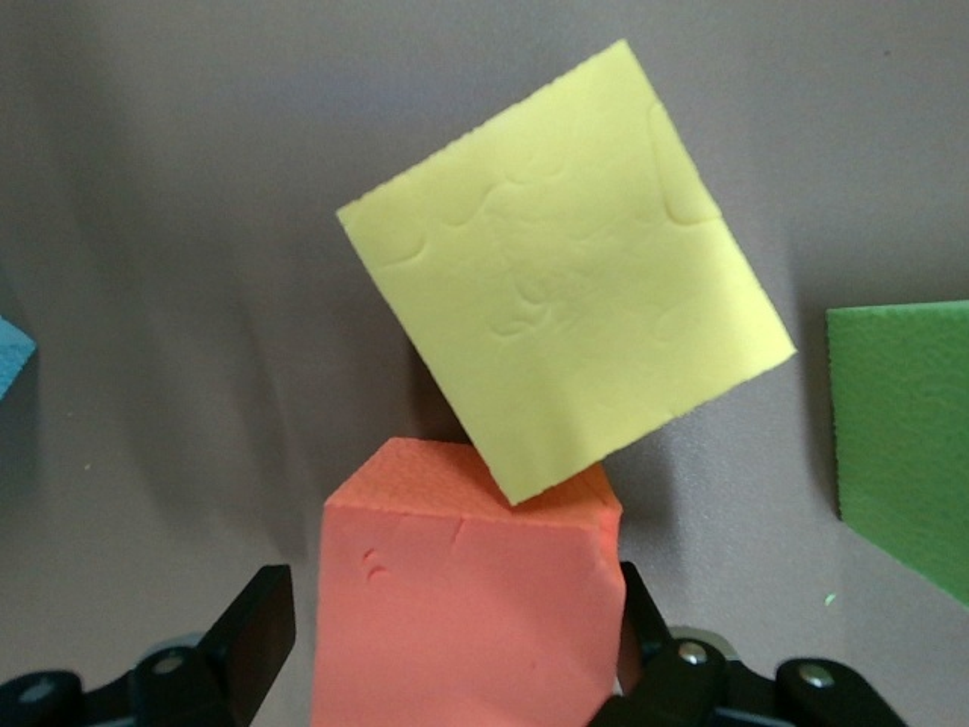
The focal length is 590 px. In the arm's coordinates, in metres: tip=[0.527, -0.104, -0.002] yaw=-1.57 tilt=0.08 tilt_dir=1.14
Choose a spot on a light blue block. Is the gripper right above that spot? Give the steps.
Light blue block: pixel (18, 347)
Going straight down, the gripper lands at: (449, 579)
Gap right in the picture ≈ -0.124 m
Gap up in the picture ≈ 0.066 m
Picture right, in the arm's axes = (cos(yaw), sin(yaw)) = (cos(-1.57), sin(-1.57)) = (0.001, -1.000)
Picture up, in the arm's axes = (-sin(yaw), cos(yaw)) = (1.000, 0.001)
Move = gap right × picture right + gap up × picture up = -0.124 × (0.001, -1.000) + 0.066 × (1.000, 0.001) = (0.066, 0.124) m
Target = tip + move = (0.527, -0.104) + (0.066, 0.124) = (0.593, 0.020) m
Distance to move = √(0.066² + 0.124²) = 0.140 m
Lined up (within 0.02 m)? 0.140 ≥ 0.02, so no
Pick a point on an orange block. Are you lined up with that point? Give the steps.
Orange block: pixel (473, 606)
Going straight down, the gripper lands at: (449, 579)
Gap right in the picture ≈ 0.012 m
Gap up in the picture ≈ 0.021 m (measured in the arm's xy plane; from this camera angle, the point appears below the landing spot)
Picture right, in the arm's axes = (cos(yaw), sin(yaw)) = (cos(-1.57), sin(-1.57)) = (0.001, -1.000)
Picture up, in the arm's axes = (-sin(yaw), cos(yaw)) = (1.000, 0.001)
Move = gap right × picture right + gap up × picture up = 0.012 × (0.001, -1.000) + 0.021 × (1.000, 0.001) = (0.021, -0.012) m
Target = tip + move = (0.527, -0.104) + (0.021, -0.012) = (0.548, -0.116) m
Distance to move = √(0.021² + (-0.012)²) = 0.024 m
Lined up (within 0.02 m)? 0.024 ≥ 0.02, so no
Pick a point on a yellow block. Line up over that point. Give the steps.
Yellow block: pixel (556, 261)
Going straight down, the gripper lands at: (449, 579)
Gap right in the picture ≈ 0.028 m
Gap up in the picture ≈ 0.083 m
Picture right, in the arm's axes = (cos(yaw), sin(yaw)) = (cos(-1.57), sin(-1.57)) = (0.001, -1.000)
Picture up, in the arm's axes = (-sin(yaw), cos(yaw)) = (1.000, 0.001)
Move = gap right × picture right + gap up × picture up = 0.028 × (0.001, -1.000) + 0.083 × (1.000, 0.001) = (0.083, -0.028) m
Target = tip + move = (0.527, -0.104) + (0.083, -0.028) = (0.610, -0.132) m
Distance to move = √(0.083² + (-0.028)²) = 0.088 m
Lined up already (within 0.02 m)? 0.088 ≥ 0.02, so no
